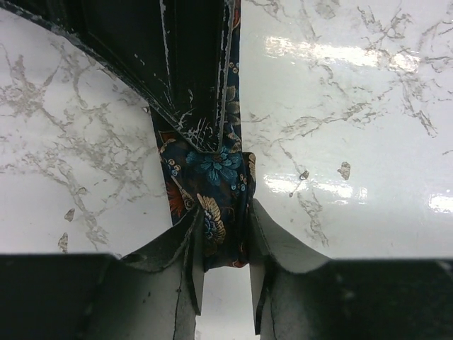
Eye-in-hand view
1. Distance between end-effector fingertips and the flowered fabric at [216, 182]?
21 mm
